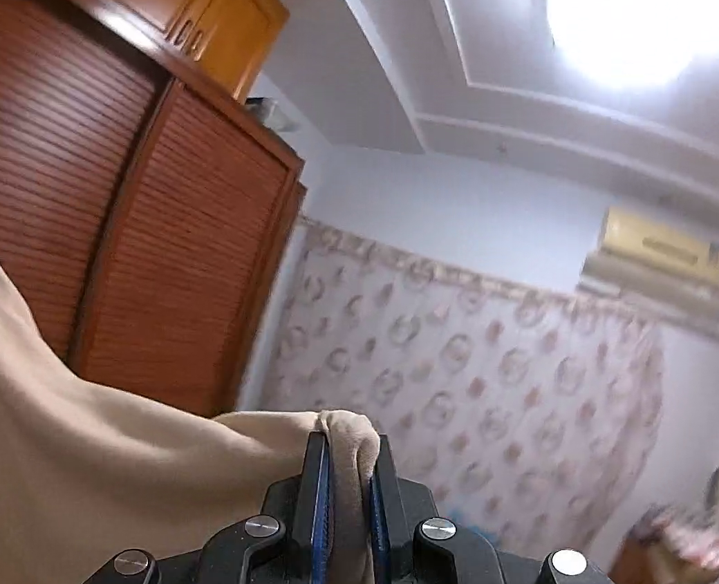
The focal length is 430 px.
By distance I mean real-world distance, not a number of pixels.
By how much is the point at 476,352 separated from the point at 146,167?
1.825 m

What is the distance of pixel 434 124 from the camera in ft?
7.460

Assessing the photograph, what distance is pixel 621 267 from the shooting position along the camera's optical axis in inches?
73.71

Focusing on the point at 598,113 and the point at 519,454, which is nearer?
the point at 598,113

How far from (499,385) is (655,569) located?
1286mm

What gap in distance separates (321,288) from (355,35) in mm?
1485

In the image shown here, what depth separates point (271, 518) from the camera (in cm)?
7.3

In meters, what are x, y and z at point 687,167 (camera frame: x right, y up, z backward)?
(1.608, 0.657, -1.574)

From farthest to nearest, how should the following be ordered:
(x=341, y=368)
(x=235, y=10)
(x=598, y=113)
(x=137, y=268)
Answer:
(x=341, y=368) > (x=598, y=113) > (x=235, y=10) > (x=137, y=268)

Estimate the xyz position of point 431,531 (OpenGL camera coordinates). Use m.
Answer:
(0.014, -0.044, -0.070)

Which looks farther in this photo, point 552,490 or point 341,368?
point 341,368

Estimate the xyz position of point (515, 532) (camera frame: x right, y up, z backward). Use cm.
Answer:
(86.0, -127.3, -192.3)

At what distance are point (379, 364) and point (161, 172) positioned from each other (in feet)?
5.380

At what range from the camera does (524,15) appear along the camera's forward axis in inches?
50.51

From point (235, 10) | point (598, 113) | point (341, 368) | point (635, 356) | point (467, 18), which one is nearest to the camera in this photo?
point (235, 10)

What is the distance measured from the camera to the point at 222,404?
1618 millimetres

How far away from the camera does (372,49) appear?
1704 mm

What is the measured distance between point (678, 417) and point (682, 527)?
692mm

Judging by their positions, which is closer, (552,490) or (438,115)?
(552,490)

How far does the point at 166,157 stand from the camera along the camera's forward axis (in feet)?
3.661

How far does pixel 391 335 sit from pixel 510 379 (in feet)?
2.327

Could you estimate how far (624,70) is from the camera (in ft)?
4.222

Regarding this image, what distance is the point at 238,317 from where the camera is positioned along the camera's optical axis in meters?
1.617
